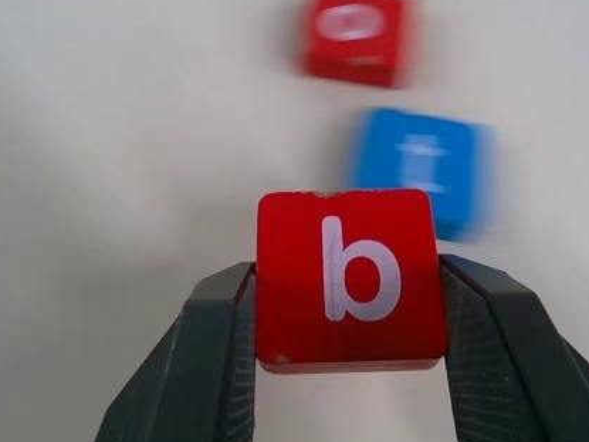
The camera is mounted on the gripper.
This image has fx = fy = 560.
- Where along the depth axis is pixel (x=493, y=351), counting from the camera?
- 7.0 cm.
- What's the distance between pixel (x=471, y=230) and pixel (x=364, y=110)?
- Around 5.0 cm, point to point.
- what depth is pixel (x=481, y=381) at
- About 7.4 cm from the camera.
